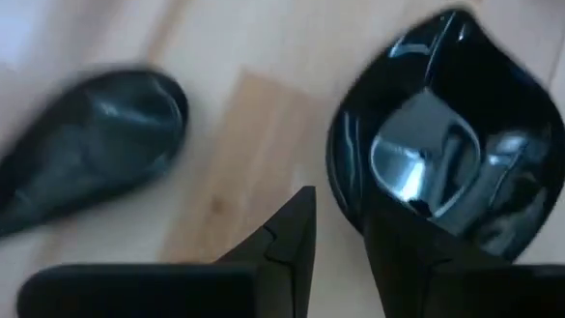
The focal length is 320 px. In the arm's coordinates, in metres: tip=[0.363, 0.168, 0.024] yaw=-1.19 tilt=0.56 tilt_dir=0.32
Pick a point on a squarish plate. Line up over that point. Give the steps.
Squarish plate: pixel (449, 135)
Going straight down, the gripper lands at: (340, 199)
Gap right in the picture ≈ 0.039 m
Gap up in the picture ≈ 0.022 m
Picture right, in the arm's axes = (cos(yaw), sin(yaw)) = (cos(-1.19), sin(-1.19)) = (0.372, -0.928)
Picture up, in the arm's axes = (-sin(yaw), cos(yaw)) = (0.928, 0.372)
Move = gap right × picture right + gap up × picture up = 0.039 × (0.372, -0.928) + 0.022 × (0.928, 0.372) = (0.035, -0.028) m
Target = tip + move = (0.363, 0.168) + (0.035, -0.028) = (0.398, 0.140) m
Distance to move = √(0.035² + (-0.028)²) = 0.045 m
Lined up before moving (within 0.02 m)? 0.045 ≥ 0.02, so no
